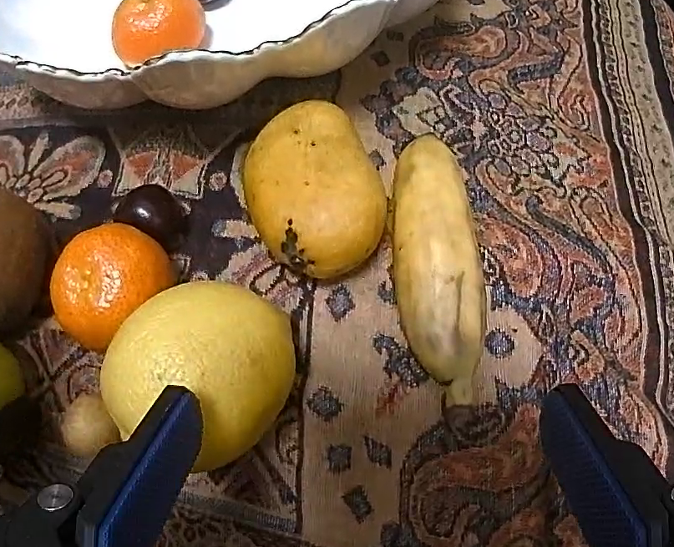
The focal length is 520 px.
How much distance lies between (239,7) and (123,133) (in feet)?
0.310

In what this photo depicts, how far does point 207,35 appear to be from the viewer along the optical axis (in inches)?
9.51

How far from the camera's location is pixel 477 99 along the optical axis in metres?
0.217

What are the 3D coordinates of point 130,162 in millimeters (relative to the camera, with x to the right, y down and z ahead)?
(-95, -50, 219)

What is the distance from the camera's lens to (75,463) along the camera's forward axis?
0.161 meters

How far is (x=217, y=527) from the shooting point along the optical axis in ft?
0.497

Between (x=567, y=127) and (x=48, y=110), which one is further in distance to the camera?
(x=48, y=110)

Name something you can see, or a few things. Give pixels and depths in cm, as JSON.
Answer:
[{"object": "white scalloped bowl", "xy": [329, 51], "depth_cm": 17.8}, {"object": "mandarin", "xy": [158, 22], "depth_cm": 20.7}, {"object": "lemon", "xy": [200, 372], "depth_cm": 12.7}, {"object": "banana", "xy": [437, 256], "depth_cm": 16.3}]

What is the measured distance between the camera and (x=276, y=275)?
19.1cm

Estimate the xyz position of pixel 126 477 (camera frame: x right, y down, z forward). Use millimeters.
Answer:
(-37, 36, 80)

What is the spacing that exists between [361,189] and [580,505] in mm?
116

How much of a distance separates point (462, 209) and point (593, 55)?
0.145 meters

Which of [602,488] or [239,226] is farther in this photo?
[239,226]

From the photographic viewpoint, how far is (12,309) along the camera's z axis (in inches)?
6.50

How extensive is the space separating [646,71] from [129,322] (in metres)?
0.269

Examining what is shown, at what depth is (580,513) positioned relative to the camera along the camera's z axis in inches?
3.35

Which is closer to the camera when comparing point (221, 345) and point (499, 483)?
point (221, 345)

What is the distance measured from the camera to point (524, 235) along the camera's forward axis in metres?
0.186
